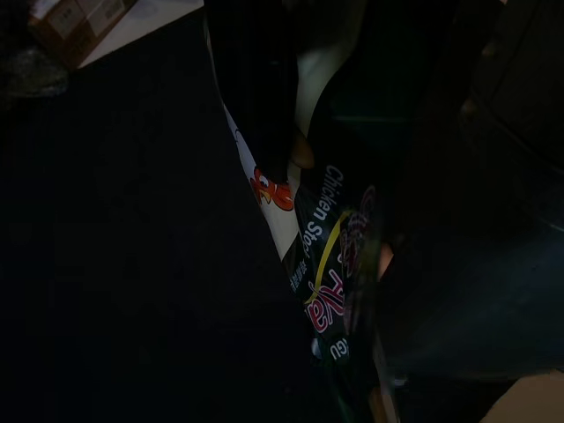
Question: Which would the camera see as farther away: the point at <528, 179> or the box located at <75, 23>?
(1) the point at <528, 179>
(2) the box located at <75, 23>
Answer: 2

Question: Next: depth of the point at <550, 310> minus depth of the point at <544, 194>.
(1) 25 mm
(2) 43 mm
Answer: 1

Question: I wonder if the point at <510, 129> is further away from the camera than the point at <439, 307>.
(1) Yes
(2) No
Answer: 2

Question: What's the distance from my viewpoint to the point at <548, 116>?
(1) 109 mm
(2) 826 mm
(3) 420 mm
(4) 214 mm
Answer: 1

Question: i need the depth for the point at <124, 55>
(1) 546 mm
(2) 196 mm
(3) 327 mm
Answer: 1

